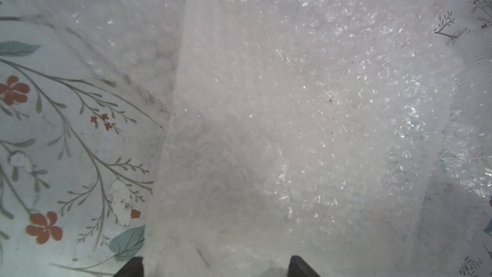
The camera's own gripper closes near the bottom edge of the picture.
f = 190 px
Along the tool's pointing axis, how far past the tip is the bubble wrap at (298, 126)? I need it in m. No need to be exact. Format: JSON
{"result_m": 0.07}
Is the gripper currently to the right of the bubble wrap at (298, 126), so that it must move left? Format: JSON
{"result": false}
